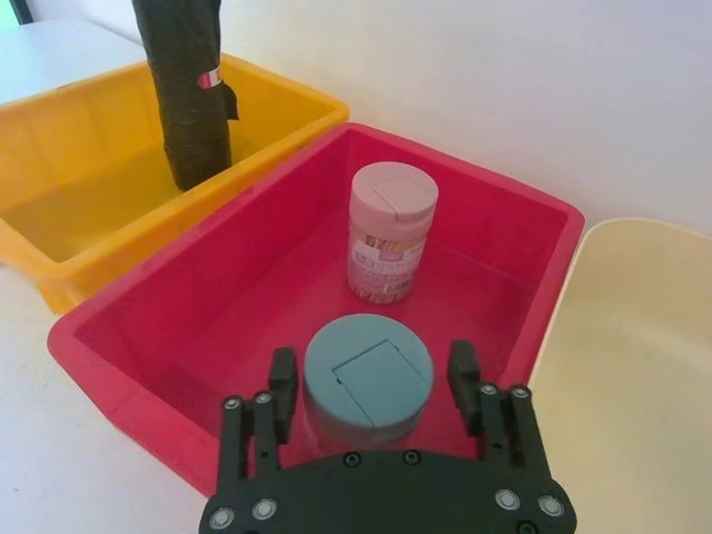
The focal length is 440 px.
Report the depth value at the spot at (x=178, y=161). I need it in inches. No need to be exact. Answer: About 13in.
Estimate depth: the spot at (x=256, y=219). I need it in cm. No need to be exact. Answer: About 26cm.
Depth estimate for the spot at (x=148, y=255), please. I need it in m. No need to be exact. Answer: About 0.23m.
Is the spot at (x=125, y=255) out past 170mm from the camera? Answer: Yes.
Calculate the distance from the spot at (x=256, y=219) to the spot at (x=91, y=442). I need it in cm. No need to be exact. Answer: About 14cm.
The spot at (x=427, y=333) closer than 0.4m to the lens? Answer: Yes.
